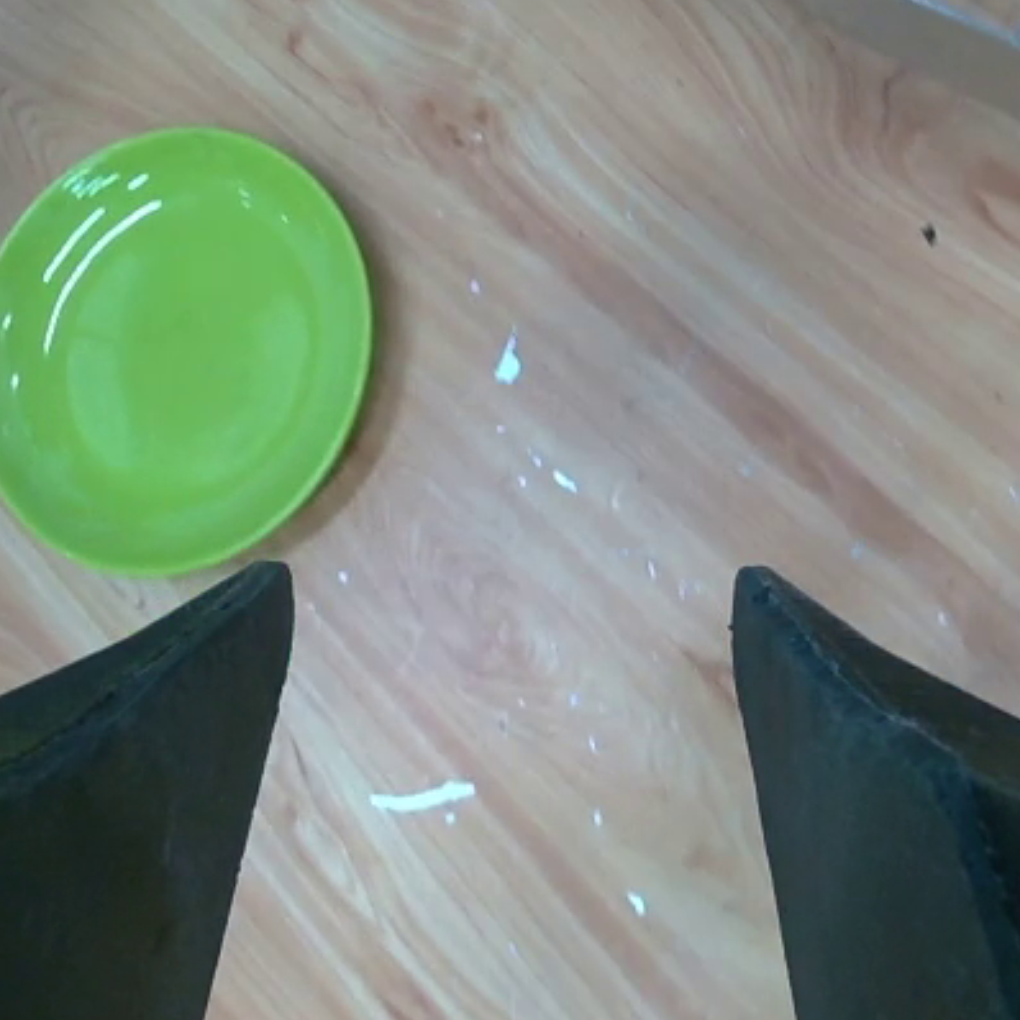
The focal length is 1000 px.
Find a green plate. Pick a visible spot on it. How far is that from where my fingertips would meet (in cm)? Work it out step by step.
Where the fingertips would meet: at (507, 591), depth ~ 14.9 cm
Green plate: at (167, 357), depth ~ 34.0 cm
Forward = object depth - fingertip depth = 34.0 - 14.9 = 19.1 cm
Right of the fingertips ~ -12.4 cm
Down from the fingertips ~ -5.5 cm
Total distance = sqrt(forward**2 + right**2 + down**2) = sqrt(19.1**2 + (-12.4)**2 + (-5.5)**2) = 23.4 cm
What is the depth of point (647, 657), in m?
0.297
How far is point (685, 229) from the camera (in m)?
0.310
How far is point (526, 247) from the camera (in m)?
0.322
